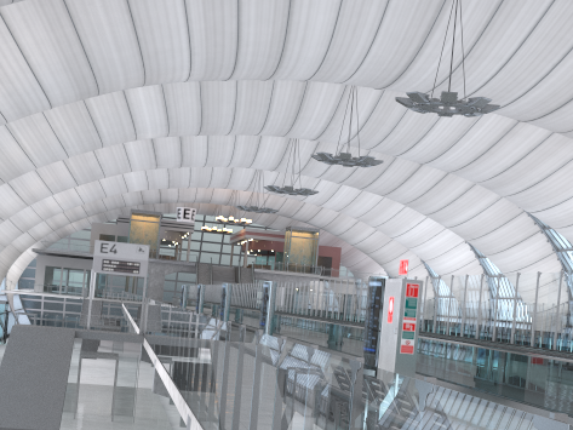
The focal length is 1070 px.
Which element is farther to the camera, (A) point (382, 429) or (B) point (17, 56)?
(B) point (17, 56)

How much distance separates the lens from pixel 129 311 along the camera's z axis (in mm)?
58586

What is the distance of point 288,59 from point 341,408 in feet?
143

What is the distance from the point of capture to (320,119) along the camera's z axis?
65030mm

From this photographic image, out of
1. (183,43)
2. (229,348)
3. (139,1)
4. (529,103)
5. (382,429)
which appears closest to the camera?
(382,429)

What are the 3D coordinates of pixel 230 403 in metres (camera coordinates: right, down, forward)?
(-0.43, 1.45, 8.17)

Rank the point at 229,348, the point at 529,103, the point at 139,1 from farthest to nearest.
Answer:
the point at 529,103 → the point at 139,1 → the point at 229,348

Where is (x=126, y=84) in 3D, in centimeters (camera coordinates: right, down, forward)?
(-700, -571, 4832)

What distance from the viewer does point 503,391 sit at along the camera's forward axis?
15346mm

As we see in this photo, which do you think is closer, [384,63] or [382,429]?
[382,429]

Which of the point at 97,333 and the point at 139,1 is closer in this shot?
the point at 97,333

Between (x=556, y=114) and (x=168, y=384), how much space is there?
1479 inches

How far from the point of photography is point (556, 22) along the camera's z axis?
4400cm

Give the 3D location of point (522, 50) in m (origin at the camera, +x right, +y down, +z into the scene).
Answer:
(10.02, -6.96, 45.68)

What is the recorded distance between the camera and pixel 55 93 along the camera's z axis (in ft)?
152

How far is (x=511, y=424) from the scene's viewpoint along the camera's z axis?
8.24 ft

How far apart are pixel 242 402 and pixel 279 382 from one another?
154 centimetres

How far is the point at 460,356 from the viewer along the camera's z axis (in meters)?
17.4

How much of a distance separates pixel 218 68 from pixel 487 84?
1207cm

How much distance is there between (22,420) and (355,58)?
27102 mm

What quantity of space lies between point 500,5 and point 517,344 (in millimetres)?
27591

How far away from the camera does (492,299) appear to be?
67.6ft

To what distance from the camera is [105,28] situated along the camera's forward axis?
4306 centimetres
